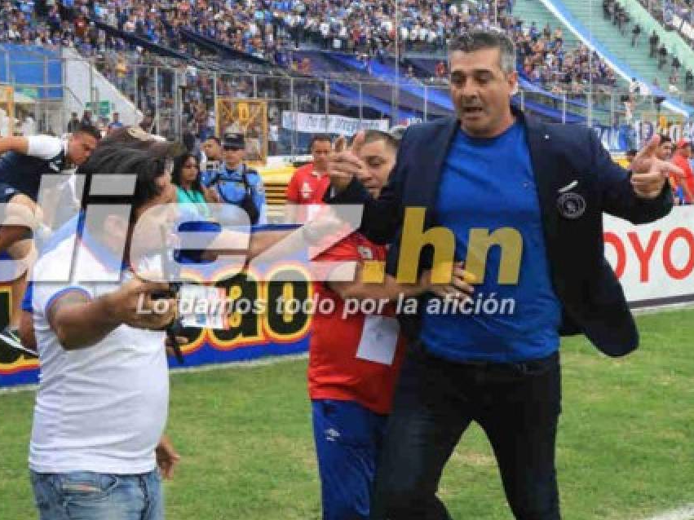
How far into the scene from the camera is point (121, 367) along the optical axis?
2.99 m

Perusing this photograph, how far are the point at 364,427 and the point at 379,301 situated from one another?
1.56 feet

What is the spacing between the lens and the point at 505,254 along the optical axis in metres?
3.80

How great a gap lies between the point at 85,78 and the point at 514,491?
24.0 meters

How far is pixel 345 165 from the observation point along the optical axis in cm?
409

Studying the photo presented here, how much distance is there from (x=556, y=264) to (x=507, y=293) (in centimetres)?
20

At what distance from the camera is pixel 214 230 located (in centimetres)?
803

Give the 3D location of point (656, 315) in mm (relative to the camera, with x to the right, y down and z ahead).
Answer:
(3350, 607, 11659)

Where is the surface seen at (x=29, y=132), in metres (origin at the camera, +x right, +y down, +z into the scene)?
(-7.01, -2.83, 24.43)

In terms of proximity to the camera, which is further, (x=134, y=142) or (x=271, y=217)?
(x=271, y=217)

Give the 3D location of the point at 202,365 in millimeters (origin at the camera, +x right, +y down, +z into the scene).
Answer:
(-1193, 874, 9100)

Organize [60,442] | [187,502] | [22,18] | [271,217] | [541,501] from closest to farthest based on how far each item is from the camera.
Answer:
[60,442] < [541,501] < [187,502] < [271,217] < [22,18]

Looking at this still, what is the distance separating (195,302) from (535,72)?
40.3m

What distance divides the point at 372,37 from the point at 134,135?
132 ft

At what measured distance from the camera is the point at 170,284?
2706 millimetres

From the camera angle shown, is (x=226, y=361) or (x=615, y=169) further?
(x=226, y=361)

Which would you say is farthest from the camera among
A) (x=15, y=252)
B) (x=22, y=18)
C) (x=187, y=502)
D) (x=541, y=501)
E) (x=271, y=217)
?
(x=22, y=18)

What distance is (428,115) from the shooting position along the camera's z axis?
3299cm

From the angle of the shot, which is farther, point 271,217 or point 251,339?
point 271,217

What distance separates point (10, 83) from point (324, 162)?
873 inches

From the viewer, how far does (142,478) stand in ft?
10.1

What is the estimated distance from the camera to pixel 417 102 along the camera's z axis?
32190 millimetres

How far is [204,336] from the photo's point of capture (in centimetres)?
907
